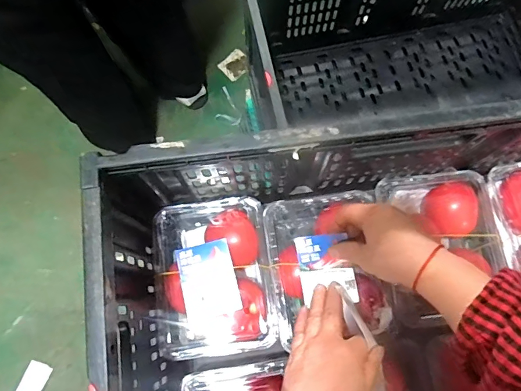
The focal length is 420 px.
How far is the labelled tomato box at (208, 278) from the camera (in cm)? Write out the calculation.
Opposite edges: (215, 200), (215, 357)
Physical size ≈ 19.0 cm
Size in the image = 357 - 200 = 157 px
Depth = focal length × physical size / size in the image = 420 × 19.0 / 157 = 50.8 cm
